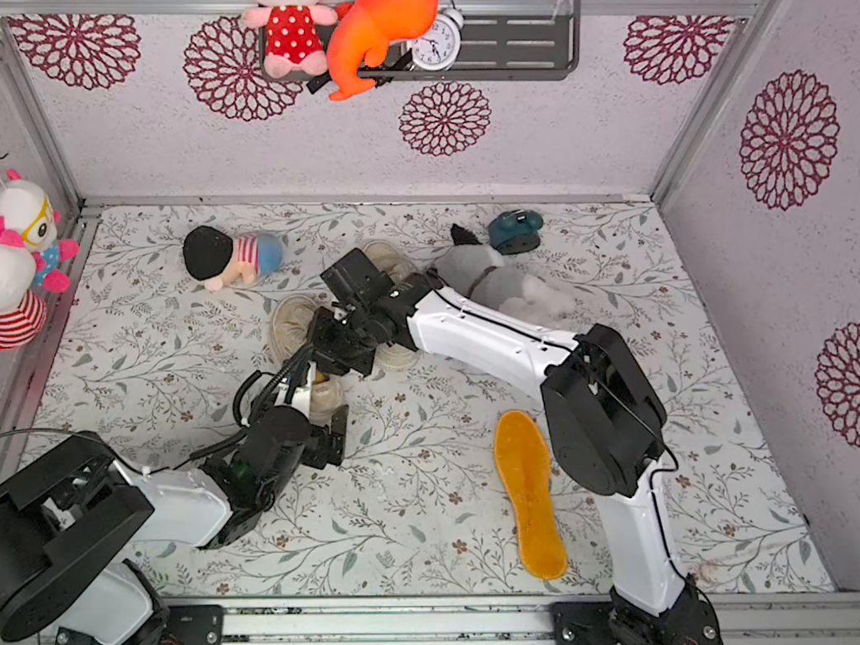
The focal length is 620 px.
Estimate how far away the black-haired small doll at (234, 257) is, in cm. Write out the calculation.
Opposite edges: (183, 257), (284, 257)
Physical size ≈ 17.3 cm
Size in pixels = 284 − 183 = 101 px
Depth = focal length × physical size ÷ size in pixels = 620 × 17.3 ÷ 101 = 106.2 cm
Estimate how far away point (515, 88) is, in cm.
110.5
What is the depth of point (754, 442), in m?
0.922
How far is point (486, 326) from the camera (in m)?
0.613
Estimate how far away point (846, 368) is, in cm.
83.2
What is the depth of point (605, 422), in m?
0.530
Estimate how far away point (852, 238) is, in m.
0.824
